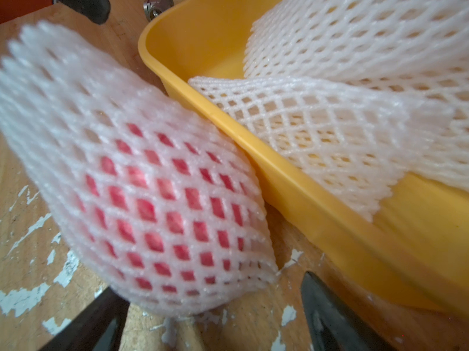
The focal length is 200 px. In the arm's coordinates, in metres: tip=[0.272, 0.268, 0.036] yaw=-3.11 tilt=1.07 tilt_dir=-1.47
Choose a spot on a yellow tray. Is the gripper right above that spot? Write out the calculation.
Yellow tray: at (437, 251)
Spot straight below the gripper: (218, 283)
Offset right in the image ≈ 0.117 m
Offset up in the image ≈ 0.015 m
Image right, in the arm's axes = (cos(yaw), sin(yaw)) = (cos(-3.11), sin(-3.11)) = (-1.000, -0.032)
Image up, in the arm's axes = (-sin(yaw), cos(yaw)) = (0.032, -1.000)
Move = offset right * image right + offset up * image up = 0.117 * (-1.000, -0.032) + 0.015 * (0.032, -1.000) = (-0.117, -0.019) m
Goal = tip + move = (0.272, 0.268) + (-0.117, -0.019) = (0.155, 0.249) m
Distance to move = sqrt((-0.117)^2 + (-0.019)^2) = 0.119 m
Lined up (within 0.02 m)? 0.119 >= 0.02, so no
